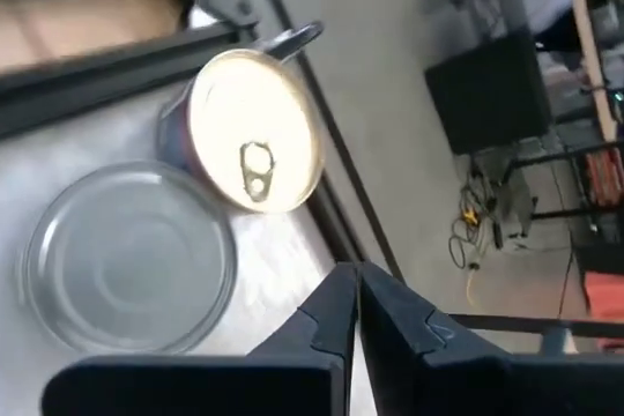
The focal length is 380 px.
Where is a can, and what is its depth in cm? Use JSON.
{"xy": [240, 127], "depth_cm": 18.9}
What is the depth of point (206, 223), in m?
0.18
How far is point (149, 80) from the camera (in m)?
0.19
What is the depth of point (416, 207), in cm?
207.9
